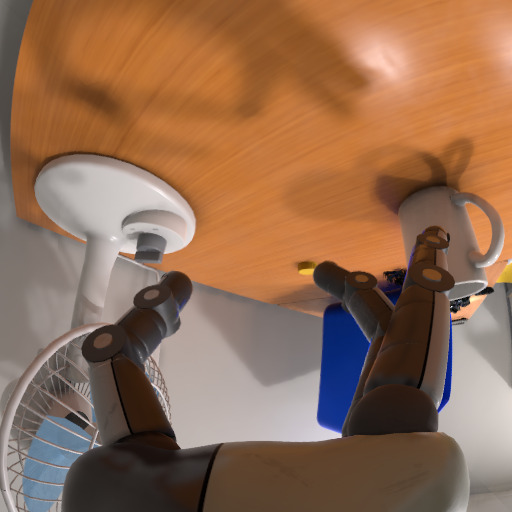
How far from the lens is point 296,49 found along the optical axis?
0.102 meters

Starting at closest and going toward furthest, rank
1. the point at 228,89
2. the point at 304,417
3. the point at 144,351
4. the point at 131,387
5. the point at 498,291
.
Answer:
the point at 131,387 → the point at 144,351 → the point at 228,89 → the point at 304,417 → the point at 498,291

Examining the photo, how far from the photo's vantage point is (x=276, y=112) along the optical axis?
14.5cm

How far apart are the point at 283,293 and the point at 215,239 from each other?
0.300m

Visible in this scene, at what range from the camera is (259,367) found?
25.34 inches

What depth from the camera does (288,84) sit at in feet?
0.408

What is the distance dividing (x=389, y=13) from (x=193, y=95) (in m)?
0.125

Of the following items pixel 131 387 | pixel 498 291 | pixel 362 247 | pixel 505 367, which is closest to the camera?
pixel 131 387

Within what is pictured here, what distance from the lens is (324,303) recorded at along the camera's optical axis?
673 mm

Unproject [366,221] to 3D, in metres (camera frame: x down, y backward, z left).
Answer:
(-0.039, -0.263, -0.124)

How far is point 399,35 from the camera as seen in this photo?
0.080m

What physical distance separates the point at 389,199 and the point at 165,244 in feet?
0.760

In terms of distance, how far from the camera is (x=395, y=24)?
0.075 m

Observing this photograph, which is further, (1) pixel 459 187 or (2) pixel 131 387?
(1) pixel 459 187

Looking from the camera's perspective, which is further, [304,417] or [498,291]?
[498,291]

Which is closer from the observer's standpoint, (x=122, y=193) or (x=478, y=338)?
(x=122, y=193)

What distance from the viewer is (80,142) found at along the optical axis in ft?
0.531

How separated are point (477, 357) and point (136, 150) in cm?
286.1

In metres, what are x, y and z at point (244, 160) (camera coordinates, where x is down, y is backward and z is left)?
(-0.076, -0.191, 0.009)

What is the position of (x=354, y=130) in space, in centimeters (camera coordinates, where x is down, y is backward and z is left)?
(-8.7, -15.1, -6.9)

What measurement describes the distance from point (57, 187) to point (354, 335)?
595 millimetres

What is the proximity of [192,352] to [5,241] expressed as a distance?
1.422ft

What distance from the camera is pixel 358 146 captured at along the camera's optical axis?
0.165 metres
